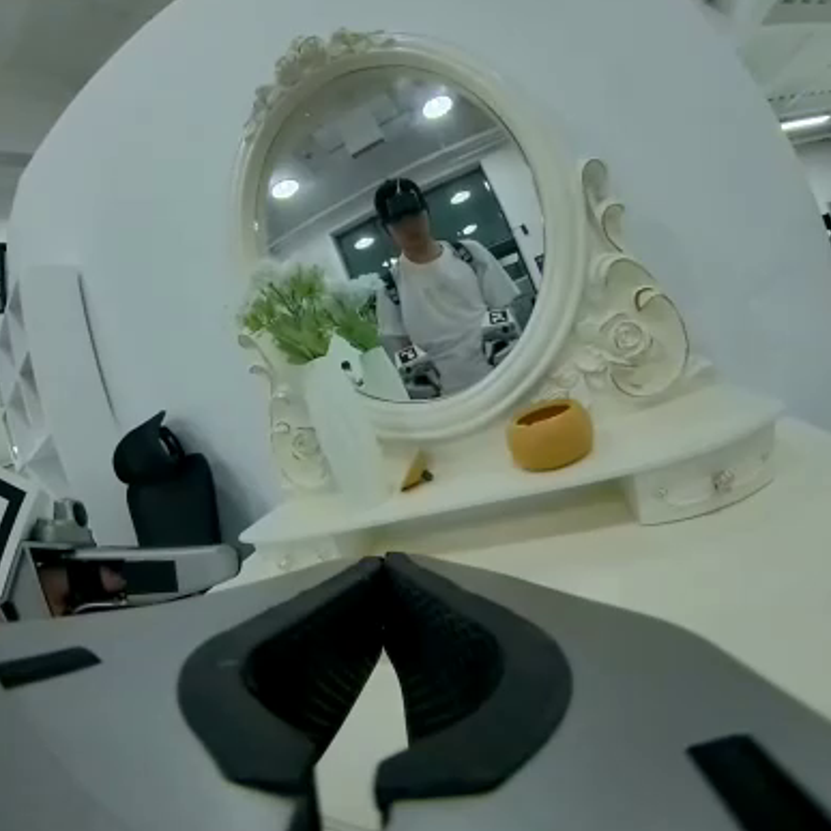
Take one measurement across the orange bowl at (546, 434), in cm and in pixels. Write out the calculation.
True size ≈ 9.4 cm
Opposite edges: (507, 444), (592, 427)
Size in pixels = √((592 - 507)² + (444 - 427)²) = 87 px
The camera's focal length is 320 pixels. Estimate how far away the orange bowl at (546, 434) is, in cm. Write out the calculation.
Depth = focal length × true size / size in pixels = 320 × 9.4 / 87 = 34.6 cm
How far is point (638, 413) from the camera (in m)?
0.354
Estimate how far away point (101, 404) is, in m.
0.981
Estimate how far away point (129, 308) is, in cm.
85.0
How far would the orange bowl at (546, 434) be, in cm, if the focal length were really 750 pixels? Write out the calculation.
Depth = focal length × true size / size in pixels = 750 × 9.4 / 87 = 81.0 cm
